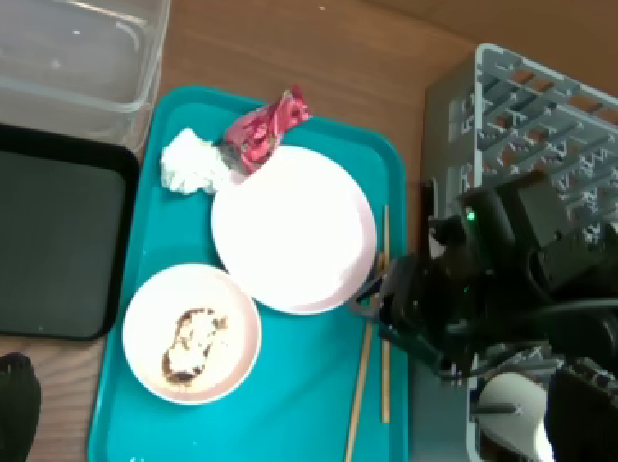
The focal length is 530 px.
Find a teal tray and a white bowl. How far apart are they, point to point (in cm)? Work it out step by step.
Teal tray: pixel (258, 439), depth ≈ 49.3 cm
White bowl: pixel (189, 285), depth ≈ 49.1 cm
Difference in the image plane ≈ 15.7 cm
Depth difference = 49.3 − 49.1 = 0.2 cm
Total distance = √(difference in the image plane² + depth difference²) = √(15.7² + 0.2²) = 15.7 cm
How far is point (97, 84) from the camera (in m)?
0.562
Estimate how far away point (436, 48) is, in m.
0.777
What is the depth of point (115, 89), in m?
0.568
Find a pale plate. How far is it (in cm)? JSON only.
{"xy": [295, 235], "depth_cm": 58.3}
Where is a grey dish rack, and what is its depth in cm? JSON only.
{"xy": [517, 120], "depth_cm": 73.2}
